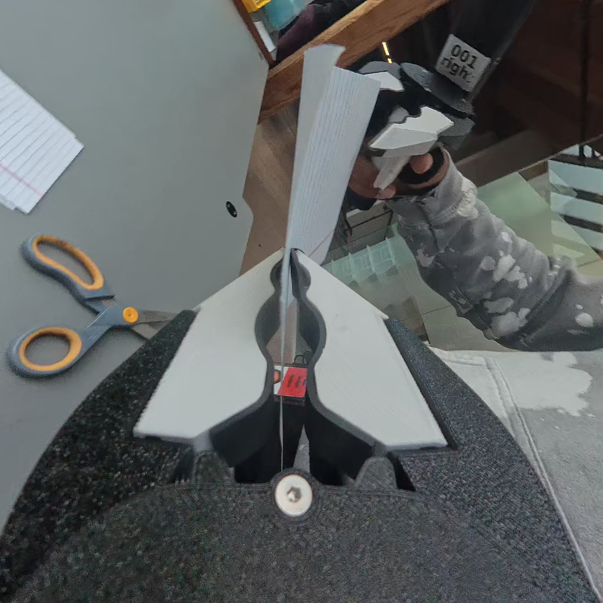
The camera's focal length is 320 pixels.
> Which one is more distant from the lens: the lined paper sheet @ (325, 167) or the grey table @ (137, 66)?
The grey table.
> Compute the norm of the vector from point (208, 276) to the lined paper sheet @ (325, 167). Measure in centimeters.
Roughly 40.0 centimeters.
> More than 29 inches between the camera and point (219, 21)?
Yes.
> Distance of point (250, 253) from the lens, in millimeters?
Roughly 2285 millimeters.
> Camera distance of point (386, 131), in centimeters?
Roughly 20.9 centimeters.
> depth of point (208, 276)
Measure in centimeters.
Roughly 50.1 centimeters.
